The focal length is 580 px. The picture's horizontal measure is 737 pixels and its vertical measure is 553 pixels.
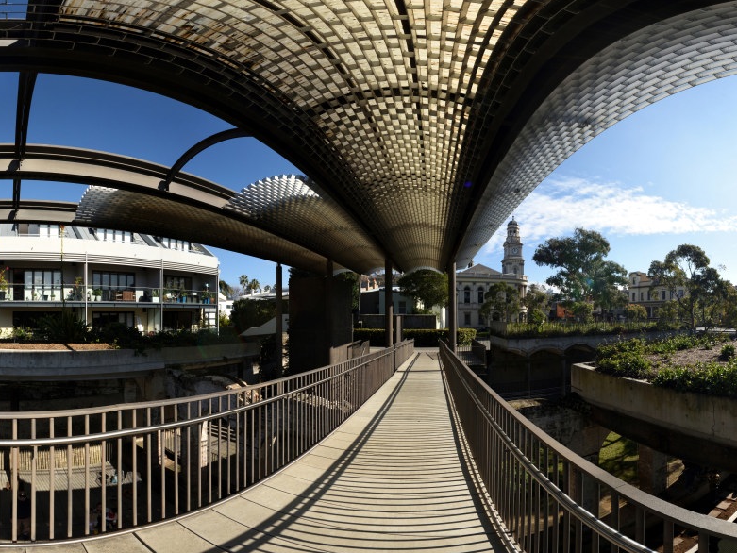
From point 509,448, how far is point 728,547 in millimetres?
12243

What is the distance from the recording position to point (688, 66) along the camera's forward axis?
10567mm

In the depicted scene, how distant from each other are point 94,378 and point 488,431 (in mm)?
18918

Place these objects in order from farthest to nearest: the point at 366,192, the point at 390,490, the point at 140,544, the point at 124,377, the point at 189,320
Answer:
the point at 189,320, the point at 124,377, the point at 366,192, the point at 390,490, the point at 140,544

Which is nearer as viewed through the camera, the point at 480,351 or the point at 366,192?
the point at 366,192

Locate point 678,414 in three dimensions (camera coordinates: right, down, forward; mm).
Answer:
(7094, 3164, 12399)

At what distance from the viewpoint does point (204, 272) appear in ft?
130

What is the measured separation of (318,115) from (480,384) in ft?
23.6

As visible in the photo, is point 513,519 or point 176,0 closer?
point 513,519

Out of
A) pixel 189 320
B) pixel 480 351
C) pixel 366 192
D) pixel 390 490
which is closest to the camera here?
pixel 390 490

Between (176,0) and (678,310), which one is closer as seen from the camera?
(176,0)

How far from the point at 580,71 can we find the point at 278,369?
17.5 m

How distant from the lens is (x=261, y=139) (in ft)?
37.7

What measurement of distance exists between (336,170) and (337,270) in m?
23.2

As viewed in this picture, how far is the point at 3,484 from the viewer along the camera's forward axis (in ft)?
46.5

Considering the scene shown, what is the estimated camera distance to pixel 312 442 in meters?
7.13

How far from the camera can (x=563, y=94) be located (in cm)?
949

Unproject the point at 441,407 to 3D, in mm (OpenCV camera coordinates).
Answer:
(1438, 2485, 10653)

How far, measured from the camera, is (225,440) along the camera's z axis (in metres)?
5.72

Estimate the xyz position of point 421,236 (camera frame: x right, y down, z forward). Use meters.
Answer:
(2.74, -1.80, 27.71)

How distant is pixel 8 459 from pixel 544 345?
2724 cm

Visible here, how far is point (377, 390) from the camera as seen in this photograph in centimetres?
1311

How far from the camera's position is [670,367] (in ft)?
45.2
